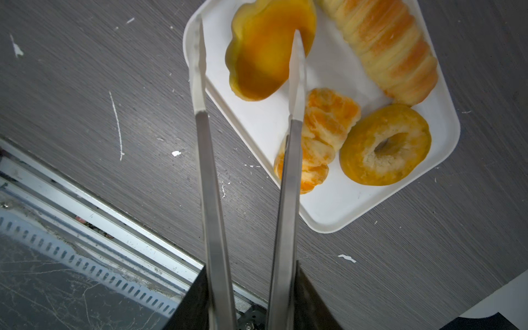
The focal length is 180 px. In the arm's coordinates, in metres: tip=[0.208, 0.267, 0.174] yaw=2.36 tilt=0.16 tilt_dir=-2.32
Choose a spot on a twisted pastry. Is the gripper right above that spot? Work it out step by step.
Twisted pastry: at (322, 134)
Going straight down, the gripper lands at: (250, 168)
Gap right in the picture ~ 0.076 m
Gap up in the picture ~ 0.049 m
Picture right, in the arm's axes = (cos(yaw), sin(yaw)) = (cos(2.36), sin(2.36)) = (-0.710, 0.704)
Picture up, in the arm's axes = (-sin(yaw), cos(yaw)) = (-0.704, -0.710)
Move = gap right * picture right + gap up * picture up = 0.076 * (-0.710, 0.704) + 0.049 * (-0.704, -0.710) = (-0.088, 0.019) m
Goal = tip + move = (0.208, 0.267) + (-0.088, 0.019) = (0.120, 0.286) m
Distance to move = sqrt((-0.088)**2 + 0.019**2) = 0.090 m
Lined up (within 0.02 m)? 0.090 >= 0.02, so no
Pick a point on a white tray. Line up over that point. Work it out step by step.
White tray: at (329, 211)
Going straight down, the gripper lands at: (250, 168)
Gap right in the picture ~ 0.116 m
Gap up in the picture ~ -0.065 m
Picture right, in the arm's axes = (cos(yaw), sin(yaw)) = (cos(2.36), sin(2.36)) = (-0.710, 0.704)
Picture up, in the arm's axes = (-sin(yaw), cos(yaw)) = (-0.704, -0.710)
Move = gap right * picture right + gap up * picture up = 0.116 * (-0.710, 0.704) + (-0.065) * (-0.704, -0.710) = (-0.037, 0.128) m
Goal = tip + move = (0.208, 0.267) + (-0.037, 0.128) = (0.171, 0.395) m
Distance to move = sqrt((-0.037)**2 + 0.128**2) = 0.133 m
Lined up to begin with (within 0.02 m)? 0.133 >= 0.02, so no
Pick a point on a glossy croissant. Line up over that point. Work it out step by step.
Glossy croissant: at (265, 54)
Going straight down, the gripper lands at: (250, 168)
Gap right in the picture ~ 0.013 m
Gap up in the picture ~ 0.115 m
Picture right, in the arm's axes = (cos(yaw), sin(yaw)) = (cos(2.36), sin(2.36)) = (-0.710, 0.704)
Picture up, in the arm's axes = (-sin(yaw), cos(yaw)) = (-0.704, -0.710)
Move = gap right * picture right + gap up * picture up = 0.013 * (-0.710, 0.704) + 0.115 * (-0.704, -0.710) = (-0.090, -0.072) m
Goal = tip + move = (0.208, 0.267) + (-0.090, -0.072) = (0.118, 0.195) m
Distance to move = sqrt((-0.090)**2 + (-0.072)**2) = 0.115 m
Lined up to begin with (within 0.02 m)? 0.115 >= 0.02, so no
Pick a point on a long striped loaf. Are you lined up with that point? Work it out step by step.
Long striped loaf: at (391, 54)
Going straight down, the gripper lands at: (250, 168)
Gap right in the picture ~ 0.141 m
Gap up in the picture ~ 0.120 m
Picture right, in the arm's axes = (cos(yaw), sin(yaw)) = (cos(2.36), sin(2.36)) = (-0.710, 0.704)
Picture up, in the arm's axes = (-sin(yaw), cos(yaw)) = (-0.704, -0.710)
Move = gap right * picture right + gap up * picture up = 0.141 * (-0.710, 0.704) + 0.120 * (-0.704, -0.710) = (-0.185, 0.014) m
Goal = tip + move = (0.208, 0.267) + (-0.185, 0.014) = (0.023, 0.281) m
Distance to move = sqrt((-0.185)**2 + 0.014**2) = 0.186 m
Lined up (within 0.02 m)? 0.186 >= 0.02, so no
